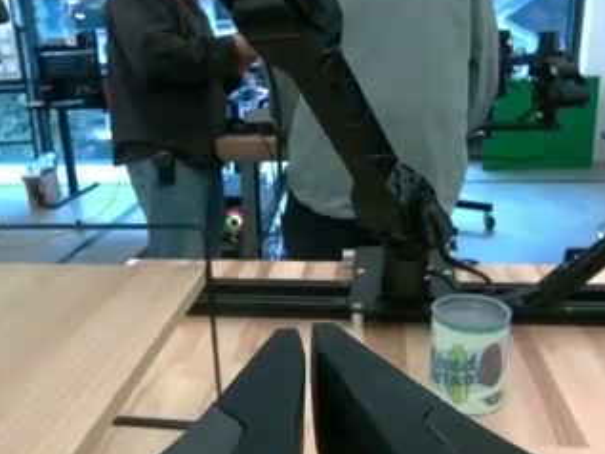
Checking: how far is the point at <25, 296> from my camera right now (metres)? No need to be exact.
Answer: 0.42
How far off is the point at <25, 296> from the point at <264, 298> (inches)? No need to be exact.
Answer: 14
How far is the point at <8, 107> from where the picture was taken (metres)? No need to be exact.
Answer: 4.03
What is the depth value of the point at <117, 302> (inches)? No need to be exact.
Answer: 16
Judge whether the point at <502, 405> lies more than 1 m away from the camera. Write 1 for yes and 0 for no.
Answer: 0
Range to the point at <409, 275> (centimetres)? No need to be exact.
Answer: 70
